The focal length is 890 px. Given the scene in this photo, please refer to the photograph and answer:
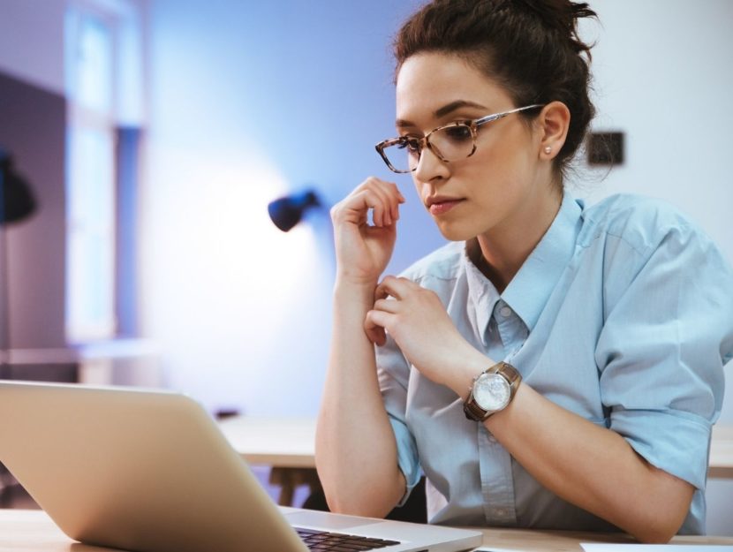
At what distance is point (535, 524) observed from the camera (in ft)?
4.03

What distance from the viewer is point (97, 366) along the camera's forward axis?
409 cm

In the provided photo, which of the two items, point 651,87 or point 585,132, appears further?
point 651,87

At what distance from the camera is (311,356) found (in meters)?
3.84

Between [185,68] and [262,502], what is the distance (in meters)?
3.70

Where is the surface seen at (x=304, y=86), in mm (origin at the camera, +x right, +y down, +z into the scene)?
(-268, -814, 3828)

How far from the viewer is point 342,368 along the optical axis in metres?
1.31

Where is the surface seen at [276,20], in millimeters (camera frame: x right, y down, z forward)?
(-389, -1108, 3859)

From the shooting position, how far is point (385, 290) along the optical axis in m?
1.35

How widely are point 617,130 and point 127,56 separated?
8.47ft

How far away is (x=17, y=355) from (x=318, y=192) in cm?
147

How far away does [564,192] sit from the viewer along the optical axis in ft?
4.50

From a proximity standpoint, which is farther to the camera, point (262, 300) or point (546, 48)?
point (262, 300)

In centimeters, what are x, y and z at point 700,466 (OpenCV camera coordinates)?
(40, 23, 106)

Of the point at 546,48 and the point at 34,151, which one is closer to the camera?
the point at 546,48

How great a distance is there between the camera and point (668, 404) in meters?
1.07

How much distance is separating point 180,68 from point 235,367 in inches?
55.8

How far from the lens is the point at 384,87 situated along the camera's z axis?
3.66m

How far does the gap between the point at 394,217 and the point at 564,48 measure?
1.21 ft

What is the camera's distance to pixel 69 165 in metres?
4.14

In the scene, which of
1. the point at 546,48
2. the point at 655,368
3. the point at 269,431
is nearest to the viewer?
the point at 655,368

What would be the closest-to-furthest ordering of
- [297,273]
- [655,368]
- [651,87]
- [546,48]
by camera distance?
[655,368], [546,48], [651,87], [297,273]

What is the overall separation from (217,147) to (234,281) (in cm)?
61
